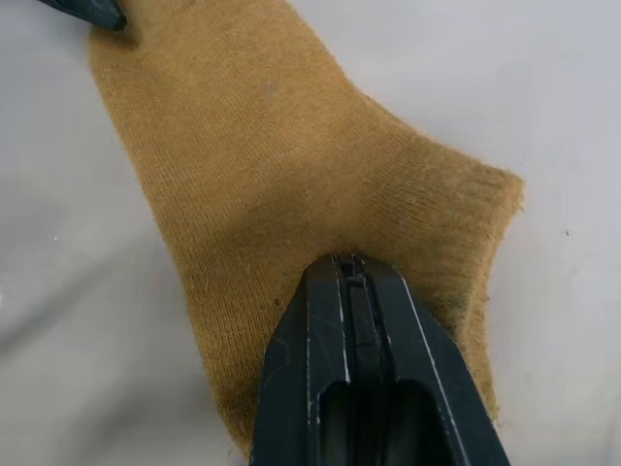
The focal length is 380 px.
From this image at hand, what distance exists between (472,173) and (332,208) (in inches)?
1.37

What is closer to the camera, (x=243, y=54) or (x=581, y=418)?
(x=581, y=418)

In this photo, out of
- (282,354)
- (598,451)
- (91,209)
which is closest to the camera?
(282,354)

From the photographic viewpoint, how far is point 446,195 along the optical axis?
0.089m

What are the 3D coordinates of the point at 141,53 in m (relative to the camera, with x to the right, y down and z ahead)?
(-0.053, -0.058, 0.124)

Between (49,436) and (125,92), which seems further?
(125,92)

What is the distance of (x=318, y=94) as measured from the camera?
0.114m

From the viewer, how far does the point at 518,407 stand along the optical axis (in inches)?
3.39

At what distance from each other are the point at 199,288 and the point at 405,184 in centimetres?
5.7

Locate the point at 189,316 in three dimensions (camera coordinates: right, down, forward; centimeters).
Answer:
(-2.7, 2.0, 9.1)

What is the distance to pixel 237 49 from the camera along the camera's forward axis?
12.1cm

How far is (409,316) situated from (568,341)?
5.4 cm

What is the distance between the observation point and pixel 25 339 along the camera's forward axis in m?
0.097

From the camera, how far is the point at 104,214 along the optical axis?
111 millimetres

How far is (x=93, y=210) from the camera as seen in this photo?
0.368 feet

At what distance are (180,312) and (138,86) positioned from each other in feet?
0.246

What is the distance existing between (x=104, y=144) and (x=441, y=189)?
0.104m

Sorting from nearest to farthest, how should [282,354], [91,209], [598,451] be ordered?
[282,354]
[598,451]
[91,209]

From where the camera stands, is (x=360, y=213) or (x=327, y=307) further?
(x=360, y=213)

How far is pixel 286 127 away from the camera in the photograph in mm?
109

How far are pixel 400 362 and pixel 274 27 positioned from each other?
0.111 m

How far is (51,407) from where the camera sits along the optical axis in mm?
90

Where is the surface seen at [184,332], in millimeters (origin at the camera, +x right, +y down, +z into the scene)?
(-29, 24, 92)
